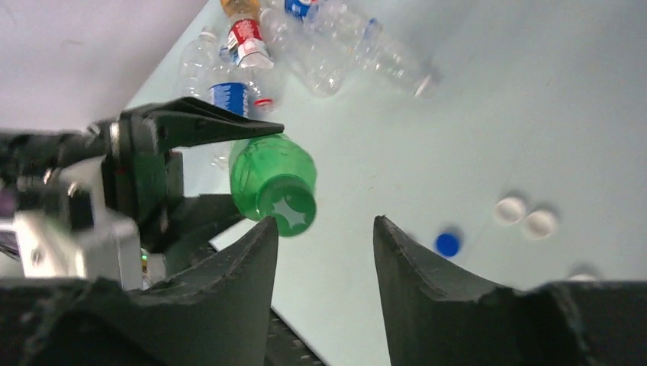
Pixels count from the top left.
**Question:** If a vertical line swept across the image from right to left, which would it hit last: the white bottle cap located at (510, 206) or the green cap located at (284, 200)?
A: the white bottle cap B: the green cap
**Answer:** B

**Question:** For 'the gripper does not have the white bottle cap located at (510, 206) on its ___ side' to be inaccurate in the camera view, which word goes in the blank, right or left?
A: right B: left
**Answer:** A

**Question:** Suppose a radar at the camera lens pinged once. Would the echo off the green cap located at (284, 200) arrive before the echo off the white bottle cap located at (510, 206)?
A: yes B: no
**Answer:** A

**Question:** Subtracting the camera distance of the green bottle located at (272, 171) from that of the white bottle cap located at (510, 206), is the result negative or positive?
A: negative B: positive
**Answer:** B

